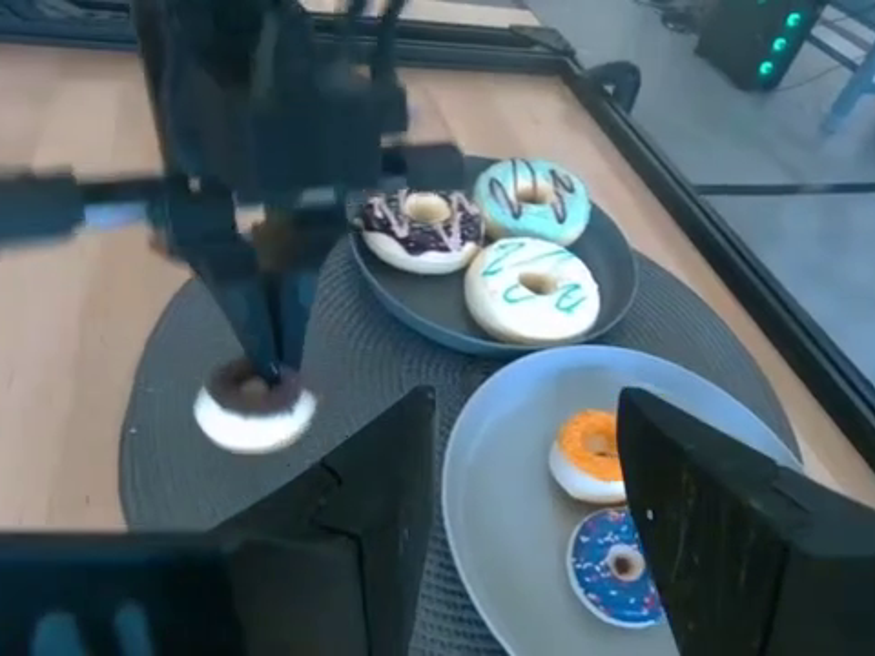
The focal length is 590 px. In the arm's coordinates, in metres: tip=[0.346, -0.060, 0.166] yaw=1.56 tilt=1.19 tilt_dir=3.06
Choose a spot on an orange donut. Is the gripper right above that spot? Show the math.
Orange donut: at (587, 445)
Spot straight below the gripper: below the picture
Offset right in the picture ≈ 0.075 m
Offset up in the picture ≈ 0.104 m
Picture right, in the arm's axes = (cos(yaw), sin(yaw)) = (cos(1.56), sin(1.56)) = (0.011, 1.000)
Picture up, in the arm's axes = (-sin(yaw), cos(yaw)) = (-1.000, 0.011)
Move = offset right × picture right + offset up × picture up = 0.075 × (0.011, 1.000) + 0.104 × (-1.000, 0.011) = (-0.103, 0.076) m
Target = tip + move = (0.346, -0.060) + (-0.103, 0.076) = (0.243, 0.016) m
Distance to move = √((-0.103)² + 0.076²) = 0.128 m
Lined up (within 0.02 m)? 0.128 ≥ 0.02, so no
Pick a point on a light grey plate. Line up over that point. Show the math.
Light grey plate: at (511, 516)
Spot straight below the gripper: below the picture
Offset right in the picture ≈ 0.042 m
Offset up in the picture ≈ 0.077 m
Picture right, in the arm's axes = (cos(yaw), sin(yaw)) = (cos(1.56), sin(1.56)) = (0.011, 1.000)
Picture up, in the arm's axes = (-sin(yaw), cos(yaw)) = (-1.000, 0.011)
Move = offset right × picture right + offset up × picture up = 0.042 × (0.011, 1.000) + 0.077 × (-1.000, 0.011) = (-0.077, 0.043) m
Target = tip + move = (0.346, -0.060) + (-0.077, 0.043) = (0.269, -0.017) m
Distance to move = √((-0.077)² + 0.043²) = 0.088 m
Lined up before moving (within 0.02 m)? 0.088 ≥ 0.02, so no
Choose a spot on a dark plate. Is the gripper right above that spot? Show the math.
Dark plate: at (422, 299)
Spot straight below the gripper: below the picture
Offset right in the picture ≈ -0.009 m
Offset up in the picture ≈ 0.210 m
Picture right, in the arm's axes = (cos(yaw), sin(yaw)) = (cos(1.56), sin(1.56)) = (0.011, 1.000)
Picture up, in the arm's axes = (-sin(yaw), cos(yaw)) = (-1.000, 0.011)
Move = offset right × picture right + offset up × picture up = -0.009 × (0.011, 1.000) + 0.210 × (-1.000, 0.011) = (-0.210, -0.007) m
Target = tip + move = (0.346, -0.060) + (-0.210, -0.007) = (0.136, -0.067) m
Distance to move = √((-0.210)² + (-0.007)²) = 0.210 m
Lined up (within 0.02 m)? 0.210 ≥ 0.02, so no
